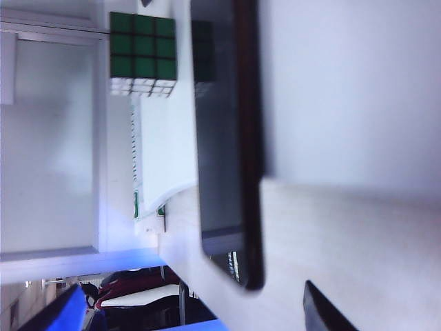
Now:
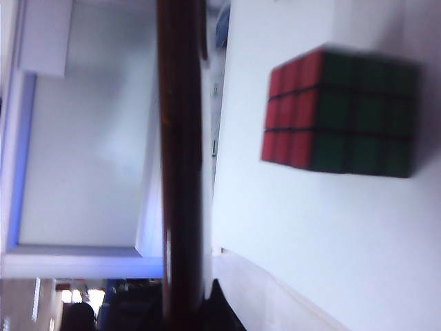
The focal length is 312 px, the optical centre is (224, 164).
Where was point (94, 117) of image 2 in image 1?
[43, 137]
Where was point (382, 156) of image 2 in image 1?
[157, 66]
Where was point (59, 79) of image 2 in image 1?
[9, 107]
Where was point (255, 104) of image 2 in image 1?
hidden
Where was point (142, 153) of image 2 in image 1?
[90, 162]
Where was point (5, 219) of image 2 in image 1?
out of view
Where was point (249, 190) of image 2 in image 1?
[154, 152]
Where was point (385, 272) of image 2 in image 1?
[181, 136]
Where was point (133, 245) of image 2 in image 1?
[91, 243]
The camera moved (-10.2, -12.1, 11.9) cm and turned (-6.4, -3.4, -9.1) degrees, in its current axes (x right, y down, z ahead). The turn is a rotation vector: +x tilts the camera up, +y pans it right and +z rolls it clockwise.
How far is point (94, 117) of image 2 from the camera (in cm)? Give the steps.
Match in image 1: (43, 137)
Lens distortion: small
Without the rotation = (43, 137) rotated by (6.4, 3.4, 9.1) degrees = (73, 76)
Disparity in y = 76 - 117 = -41 px
Pixels from centre = 76 - 164 = -88 px
Depth = (focal length * move down - pixels from centre * move ahead) / disparity = (312 * (-12.1) - (-88) * 11.9) / (-41) = (-3775.2 - (-1047.2)) / (-41) = -2728 / (-41) = 66.5 cm
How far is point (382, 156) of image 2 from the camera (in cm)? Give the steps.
Match in image 1: (157, 66)
Lens distortion: small
Without the rotation = (157, 66) rotated by (6.4, 3.4, 9.1) degrees = (193, 19)
Disparity in x = 193 - 382 = -189 px
Pixels from centre = 193 - 224 = -31 px
Depth = (focal length * move right - pixels from centre * move ahead) / disparity = (312 * (-10.2) - (-31) * 11.9) / (-189) = (-3182.4 - (-368.9)) / (-189) = -2813.5 / (-189) = 14.9 cm
